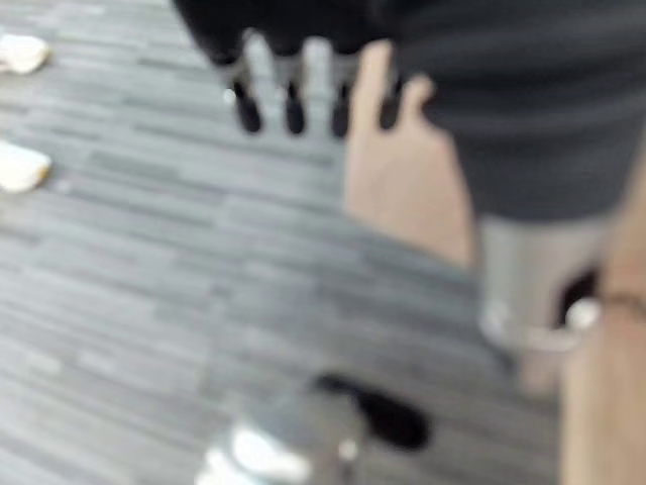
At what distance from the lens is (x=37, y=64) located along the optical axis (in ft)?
2.818

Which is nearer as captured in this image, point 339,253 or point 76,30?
point 339,253

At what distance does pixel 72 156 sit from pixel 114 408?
1.957 feet

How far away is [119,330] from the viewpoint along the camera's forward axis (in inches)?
23.62

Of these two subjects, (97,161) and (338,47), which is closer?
(338,47)

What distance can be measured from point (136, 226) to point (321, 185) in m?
0.401

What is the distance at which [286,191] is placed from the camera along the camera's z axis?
2.212ft

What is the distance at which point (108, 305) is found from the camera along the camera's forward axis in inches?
24.36

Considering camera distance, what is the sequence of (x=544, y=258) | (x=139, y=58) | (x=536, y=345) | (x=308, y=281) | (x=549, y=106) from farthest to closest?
(x=139, y=58), (x=308, y=281), (x=536, y=345), (x=544, y=258), (x=549, y=106)

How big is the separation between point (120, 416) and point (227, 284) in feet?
0.930

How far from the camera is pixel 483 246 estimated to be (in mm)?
138

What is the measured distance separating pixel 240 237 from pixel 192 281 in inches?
4.95

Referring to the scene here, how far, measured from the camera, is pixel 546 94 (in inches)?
3.22

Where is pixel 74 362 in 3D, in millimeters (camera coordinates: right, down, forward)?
(-472, 188, 585)

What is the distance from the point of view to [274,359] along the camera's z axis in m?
0.557

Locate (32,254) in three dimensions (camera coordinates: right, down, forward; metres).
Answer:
(-0.629, -0.014, 0.670)

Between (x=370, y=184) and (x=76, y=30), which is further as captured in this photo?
(x=76, y=30)

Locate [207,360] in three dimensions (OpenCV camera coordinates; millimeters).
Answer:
(-219, 178, 567)

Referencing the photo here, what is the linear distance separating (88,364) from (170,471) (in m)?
0.248

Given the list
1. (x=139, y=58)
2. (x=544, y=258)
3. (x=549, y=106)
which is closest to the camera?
(x=549, y=106)

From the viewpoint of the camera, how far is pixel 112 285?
2.075 ft

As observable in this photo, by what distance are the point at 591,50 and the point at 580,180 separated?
0.135 feet

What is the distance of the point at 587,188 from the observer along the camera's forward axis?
0.101 m
